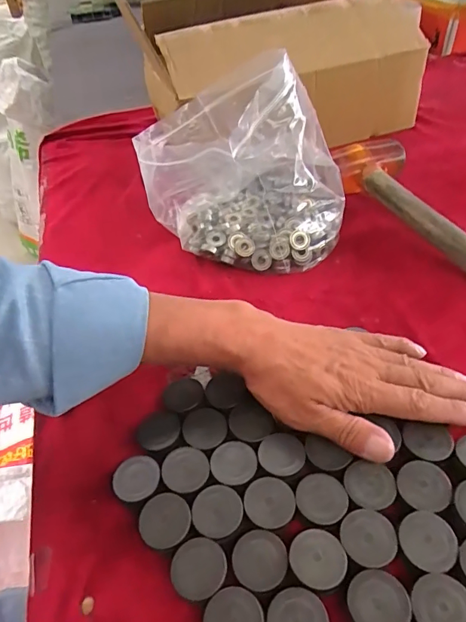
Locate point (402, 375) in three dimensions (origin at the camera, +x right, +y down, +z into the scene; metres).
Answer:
(0.122, 0.047, 0.315)

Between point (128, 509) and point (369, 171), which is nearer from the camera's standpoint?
point (128, 509)

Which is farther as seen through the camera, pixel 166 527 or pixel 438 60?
pixel 438 60

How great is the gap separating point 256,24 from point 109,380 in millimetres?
577

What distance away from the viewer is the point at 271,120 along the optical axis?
1.233 ft

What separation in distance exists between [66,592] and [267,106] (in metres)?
0.38

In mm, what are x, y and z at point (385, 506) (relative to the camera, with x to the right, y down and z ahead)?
(97, 124, 279)

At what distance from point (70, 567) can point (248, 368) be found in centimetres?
17.0

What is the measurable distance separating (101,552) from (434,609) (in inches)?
7.82

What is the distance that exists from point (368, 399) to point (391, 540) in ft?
0.28

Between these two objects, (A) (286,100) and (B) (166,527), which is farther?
(A) (286,100)

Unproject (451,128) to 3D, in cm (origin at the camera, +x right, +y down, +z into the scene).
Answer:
(35.1, -29.1, 70.2)

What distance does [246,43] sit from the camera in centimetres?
64.9

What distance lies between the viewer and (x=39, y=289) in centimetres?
30.0

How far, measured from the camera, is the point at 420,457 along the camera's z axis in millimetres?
295

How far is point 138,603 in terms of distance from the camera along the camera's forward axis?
0.869 feet

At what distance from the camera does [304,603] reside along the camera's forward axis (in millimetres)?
243

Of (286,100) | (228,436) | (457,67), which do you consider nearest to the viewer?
(228,436)

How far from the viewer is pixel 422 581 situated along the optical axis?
24.6 cm

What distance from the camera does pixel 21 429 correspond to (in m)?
0.88

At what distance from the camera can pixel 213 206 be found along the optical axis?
488mm

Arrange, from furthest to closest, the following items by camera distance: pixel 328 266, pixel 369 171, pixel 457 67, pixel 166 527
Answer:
1. pixel 457 67
2. pixel 369 171
3. pixel 328 266
4. pixel 166 527

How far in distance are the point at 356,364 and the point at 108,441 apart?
194 millimetres
